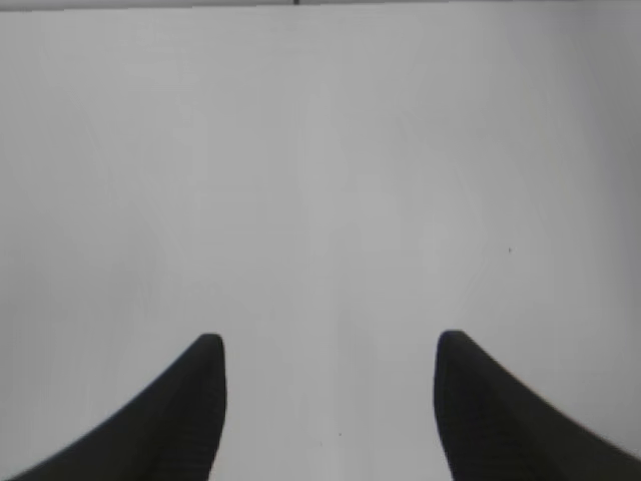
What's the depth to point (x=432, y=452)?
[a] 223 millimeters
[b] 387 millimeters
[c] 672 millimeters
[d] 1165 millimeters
a
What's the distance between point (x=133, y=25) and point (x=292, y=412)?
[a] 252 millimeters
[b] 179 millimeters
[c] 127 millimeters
a
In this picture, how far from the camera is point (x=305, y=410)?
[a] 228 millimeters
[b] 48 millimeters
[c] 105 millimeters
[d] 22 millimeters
a
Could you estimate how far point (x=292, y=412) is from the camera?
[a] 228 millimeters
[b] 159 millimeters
a
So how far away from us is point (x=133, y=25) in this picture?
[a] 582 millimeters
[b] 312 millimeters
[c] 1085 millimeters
b
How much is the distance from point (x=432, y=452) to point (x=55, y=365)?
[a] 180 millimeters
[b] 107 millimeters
a
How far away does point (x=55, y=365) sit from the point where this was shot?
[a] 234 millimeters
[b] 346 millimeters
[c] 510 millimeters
a
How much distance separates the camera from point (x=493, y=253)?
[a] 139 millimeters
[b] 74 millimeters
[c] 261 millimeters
c
